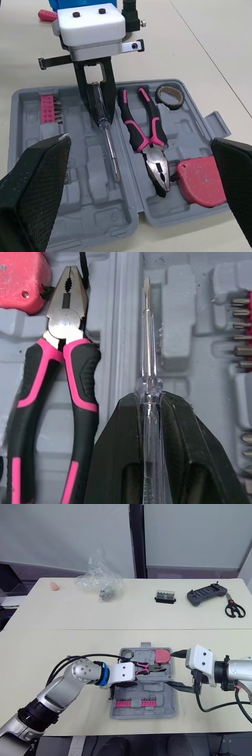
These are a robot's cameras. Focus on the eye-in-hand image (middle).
Please report the distance between the lens and pixel [244, 370]. I need it in mm. Roughly 114 millimetres.
Give me the direct distance from pixel [77, 312] to the screwdriver at [147, 340]. I need it in mm. Roughly 51 millimetres.
How far away from the viewer does the screwdriver at [147, 340] sit in mm? Roughly 114 millimetres.
Which is closer: pixel [220, 428], pixel [77, 312]? Pixel [220, 428].
Distance of pixel [221, 382] relative to pixel [194, 332] in mm? Roughly 33 millimetres.
How far back from the lens is pixel [35, 416] in mm? Roughly 125 millimetres.
